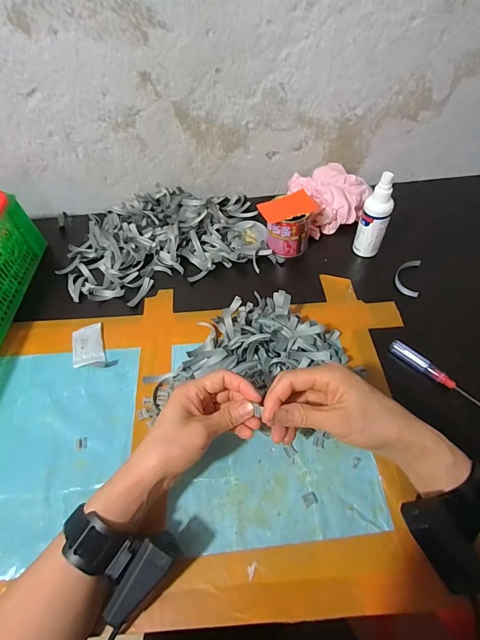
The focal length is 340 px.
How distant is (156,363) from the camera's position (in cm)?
44.7

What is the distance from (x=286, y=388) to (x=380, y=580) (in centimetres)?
19.0

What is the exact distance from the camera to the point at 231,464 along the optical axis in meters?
0.368

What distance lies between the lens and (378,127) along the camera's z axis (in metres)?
0.559

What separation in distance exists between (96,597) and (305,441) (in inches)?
9.18

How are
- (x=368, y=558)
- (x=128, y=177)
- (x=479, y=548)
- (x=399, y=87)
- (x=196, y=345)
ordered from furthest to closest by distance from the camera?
(x=128, y=177), (x=399, y=87), (x=196, y=345), (x=368, y=558), (x=479, y=548)

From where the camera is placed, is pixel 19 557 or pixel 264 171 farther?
pixel 264 171

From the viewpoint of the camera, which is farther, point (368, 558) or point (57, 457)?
point (57, 457)

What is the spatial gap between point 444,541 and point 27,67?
707 millimetres

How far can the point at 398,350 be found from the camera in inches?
17.26

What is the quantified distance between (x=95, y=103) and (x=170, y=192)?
158mm

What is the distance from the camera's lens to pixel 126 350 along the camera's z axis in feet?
1.503

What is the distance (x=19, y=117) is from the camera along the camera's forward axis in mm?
510

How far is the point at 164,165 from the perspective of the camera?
587 millimetres

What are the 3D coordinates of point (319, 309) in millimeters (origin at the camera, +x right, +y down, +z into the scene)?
(113, -16, 485)

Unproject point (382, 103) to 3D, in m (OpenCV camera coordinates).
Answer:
(0.221, -0.337, 0.531)

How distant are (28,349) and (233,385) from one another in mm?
317

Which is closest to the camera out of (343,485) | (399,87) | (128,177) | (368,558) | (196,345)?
(368,558)

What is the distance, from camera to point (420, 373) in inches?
16.62

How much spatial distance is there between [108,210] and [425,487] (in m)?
0.620

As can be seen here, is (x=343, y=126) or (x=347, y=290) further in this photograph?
(x=343, y=126)

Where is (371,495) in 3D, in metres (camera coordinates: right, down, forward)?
(0.134, 0.178, 0.346)

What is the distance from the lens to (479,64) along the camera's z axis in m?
0.496
